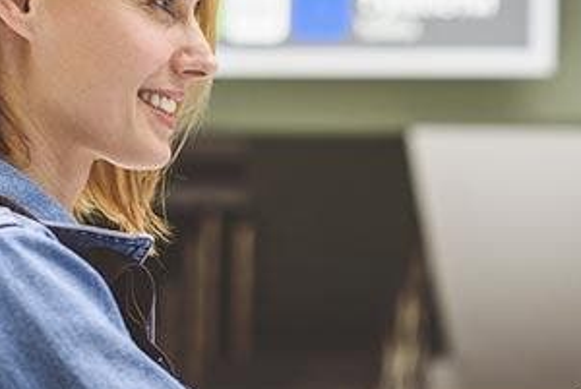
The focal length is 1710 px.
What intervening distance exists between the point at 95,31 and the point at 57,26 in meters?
0.03

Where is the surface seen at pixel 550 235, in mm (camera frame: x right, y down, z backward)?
(1248, 193, -8167)

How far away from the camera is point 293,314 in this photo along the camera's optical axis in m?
10.7

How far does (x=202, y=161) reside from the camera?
1108cm

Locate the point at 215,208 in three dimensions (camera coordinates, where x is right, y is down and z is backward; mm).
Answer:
(-468, 87, -10922)

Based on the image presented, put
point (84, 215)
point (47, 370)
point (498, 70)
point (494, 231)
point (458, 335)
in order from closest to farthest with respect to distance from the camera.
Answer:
point (47, 370), point (84, 215), point (498, 70), point (494, 231), point (458, 335)

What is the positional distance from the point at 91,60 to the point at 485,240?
7.30 m

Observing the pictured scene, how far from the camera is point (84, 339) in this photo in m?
1.00

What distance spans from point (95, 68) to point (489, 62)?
385 centimetres

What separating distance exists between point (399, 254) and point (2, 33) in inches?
366

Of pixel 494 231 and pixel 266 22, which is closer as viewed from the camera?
pixel 266 22

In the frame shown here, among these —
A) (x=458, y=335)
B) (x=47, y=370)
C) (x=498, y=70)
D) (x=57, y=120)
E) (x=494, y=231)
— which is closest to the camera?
(x=47, y=370)

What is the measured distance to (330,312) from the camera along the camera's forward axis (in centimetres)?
1066

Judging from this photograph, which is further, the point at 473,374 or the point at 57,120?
the point at 473,374

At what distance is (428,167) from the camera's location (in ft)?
24.4

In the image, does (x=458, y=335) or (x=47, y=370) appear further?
(x=458, y=335)

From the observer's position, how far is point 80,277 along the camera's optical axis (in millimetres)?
1037

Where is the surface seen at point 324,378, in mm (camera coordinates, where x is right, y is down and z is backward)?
(195, 1070, -9977)

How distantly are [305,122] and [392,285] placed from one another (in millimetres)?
5054

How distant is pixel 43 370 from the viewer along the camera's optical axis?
99cm

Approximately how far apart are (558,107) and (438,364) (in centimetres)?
529

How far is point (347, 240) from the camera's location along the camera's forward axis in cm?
1047

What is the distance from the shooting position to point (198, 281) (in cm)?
1042
